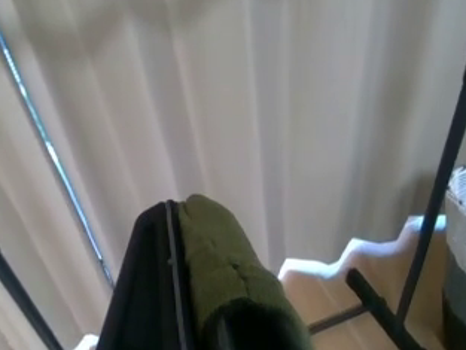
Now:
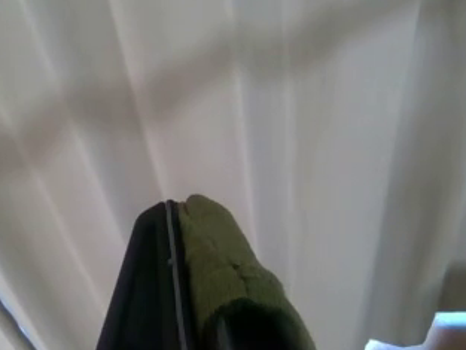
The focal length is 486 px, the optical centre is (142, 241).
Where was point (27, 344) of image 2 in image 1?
[77, 213]
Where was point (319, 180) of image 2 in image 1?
[308, 82]
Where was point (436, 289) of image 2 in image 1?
[405, 193]
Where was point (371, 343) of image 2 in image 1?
[353, 241]
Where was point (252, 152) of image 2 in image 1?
[255, 52]
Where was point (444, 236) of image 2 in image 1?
[411, 137]
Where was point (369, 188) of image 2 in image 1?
[348, 89]
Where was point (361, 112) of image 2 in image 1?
[340, 22]
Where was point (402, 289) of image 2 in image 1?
[378, 187]
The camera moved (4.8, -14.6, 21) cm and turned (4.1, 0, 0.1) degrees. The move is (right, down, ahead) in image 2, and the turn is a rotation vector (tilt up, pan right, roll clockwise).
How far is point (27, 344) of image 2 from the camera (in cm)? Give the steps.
In image 1: (77, 213)
Lens distortion: small
Corrected for the turn = (77, 213) rotated by (-4.1, 0, -0.1) degrees = (77, 248)
Shift in y = 248 − 344 = -96 px
Pixels from centre = 248 − 241 = 7 px
Depth = (focal length × move down − pixels from centre × move ahead) / shift = (486 × (-14.6) − 7 × 21) / (-96) = (-7095.6 − 147) / (-96) = -7242.6 / (-96) = 75.4 cm
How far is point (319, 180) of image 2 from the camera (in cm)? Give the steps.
In image 1: (308, 82)
Lens distortion: small
Corrected for the turn = (308, 82) rotated by (-4.1, 0, -0.1) degrees = (304, 119)
Shift in y = 119 − 180 = -61 px
Pixels from centre = 119 − 241 = -122 px
Depth = (focal length × move down − pixels from centre × move ahead) / shift = (486 × (-14.6) − (-122) × 21) / (-61) = (-7095.6 − (-2562)) / (-61) = -4533.6 / (-61) = 74.3 cm
